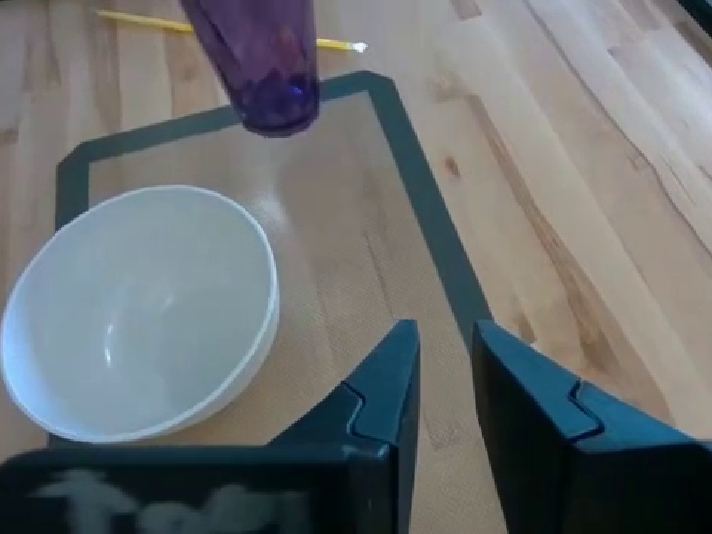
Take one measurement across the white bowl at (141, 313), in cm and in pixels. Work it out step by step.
True size: about 15.0 cm
Edges: (0, 334), (278, 294)
Apparent size = sqrt((278 - 0)^2 + (334 - 294)^2) = 281 px
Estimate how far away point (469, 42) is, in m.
0.450
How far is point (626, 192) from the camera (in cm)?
36.8
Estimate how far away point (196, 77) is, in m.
0.445
